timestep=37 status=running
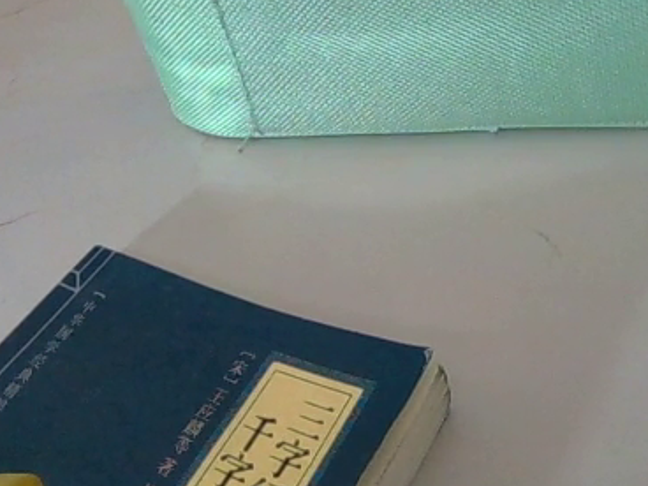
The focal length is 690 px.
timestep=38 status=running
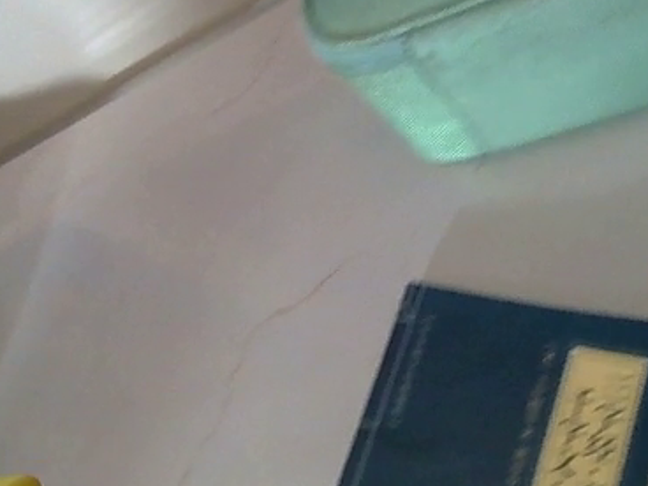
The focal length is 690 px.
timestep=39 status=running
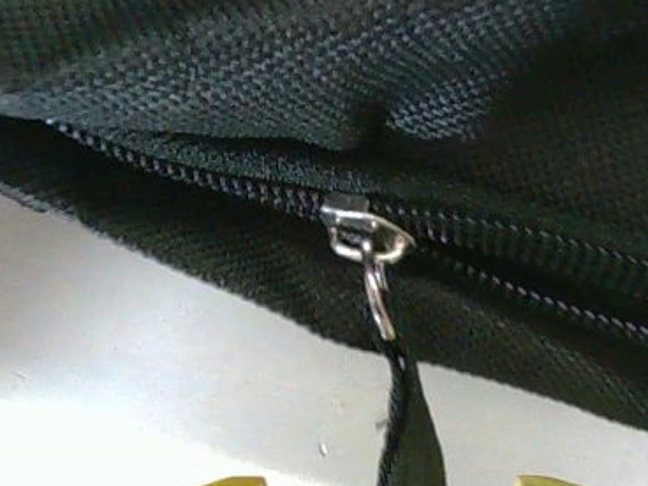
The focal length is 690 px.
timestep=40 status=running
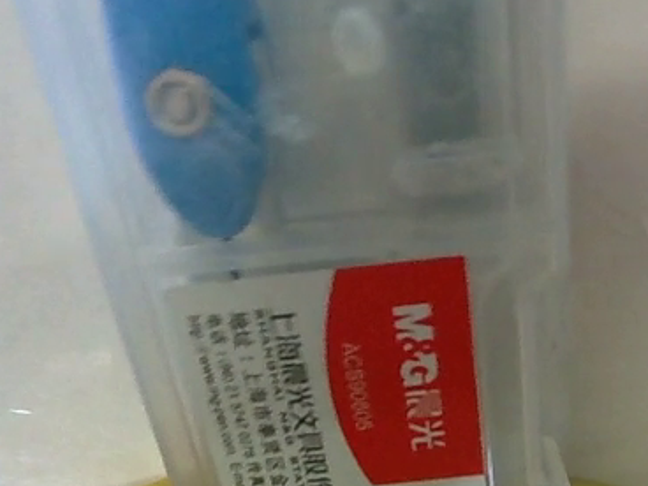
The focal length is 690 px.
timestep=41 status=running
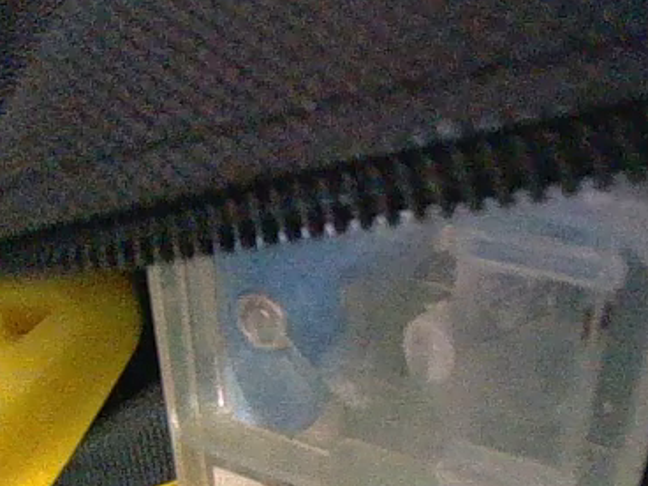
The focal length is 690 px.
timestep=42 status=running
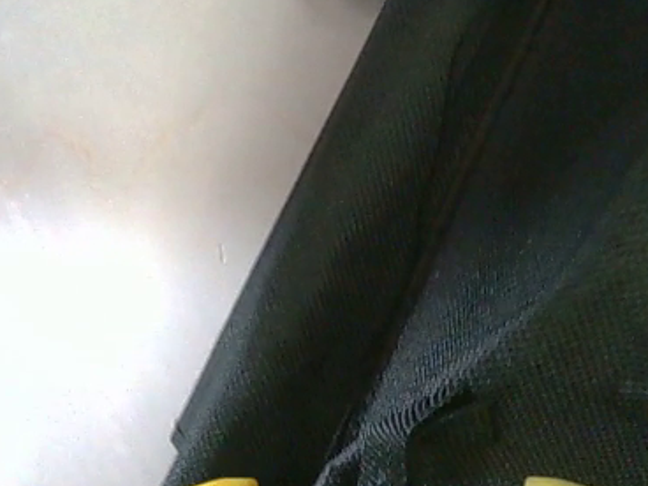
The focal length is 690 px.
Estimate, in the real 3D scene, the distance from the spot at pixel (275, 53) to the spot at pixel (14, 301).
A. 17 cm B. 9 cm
B
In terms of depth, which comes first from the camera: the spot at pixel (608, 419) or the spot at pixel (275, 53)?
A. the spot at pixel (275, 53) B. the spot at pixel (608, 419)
B
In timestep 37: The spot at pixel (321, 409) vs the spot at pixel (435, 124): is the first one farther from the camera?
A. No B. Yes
A
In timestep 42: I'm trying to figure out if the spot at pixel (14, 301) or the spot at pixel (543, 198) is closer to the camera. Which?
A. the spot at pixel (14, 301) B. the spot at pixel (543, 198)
B
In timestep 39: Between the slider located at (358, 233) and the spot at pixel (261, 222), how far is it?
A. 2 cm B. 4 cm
A
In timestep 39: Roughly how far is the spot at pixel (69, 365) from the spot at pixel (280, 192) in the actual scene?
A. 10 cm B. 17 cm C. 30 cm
A
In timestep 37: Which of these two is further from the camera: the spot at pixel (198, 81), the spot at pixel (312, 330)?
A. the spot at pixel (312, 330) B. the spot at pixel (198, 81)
B
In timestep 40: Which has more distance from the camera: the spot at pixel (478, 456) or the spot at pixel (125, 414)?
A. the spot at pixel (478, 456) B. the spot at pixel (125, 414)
B
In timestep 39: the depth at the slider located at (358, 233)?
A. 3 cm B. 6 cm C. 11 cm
C
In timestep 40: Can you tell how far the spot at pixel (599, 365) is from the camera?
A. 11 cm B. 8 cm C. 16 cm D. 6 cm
B
